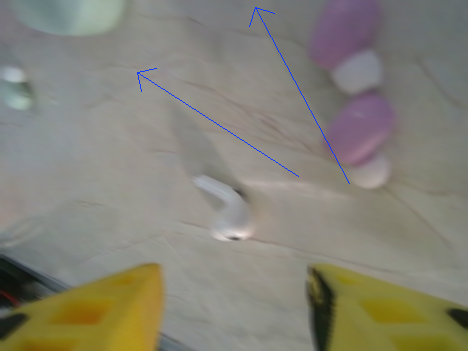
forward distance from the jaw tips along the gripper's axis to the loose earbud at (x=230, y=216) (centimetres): 3
